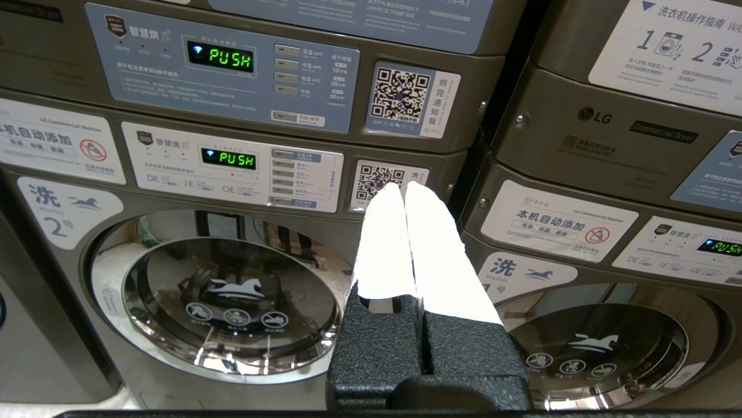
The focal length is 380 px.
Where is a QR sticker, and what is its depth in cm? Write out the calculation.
Pixel: (400, 87)
Edges: (373, 90), (425, 100)
Apparent span = sqrt((425 - 373)^2 + (100 - 90)^2) = 53 px
Real span: about 6.3 cm
Depth = focal length * real span / apparent span = 380 * 6.3 / 53 = 45.2 cm
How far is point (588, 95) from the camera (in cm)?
42.5
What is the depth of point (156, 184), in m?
0.526
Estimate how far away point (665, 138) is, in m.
0.447
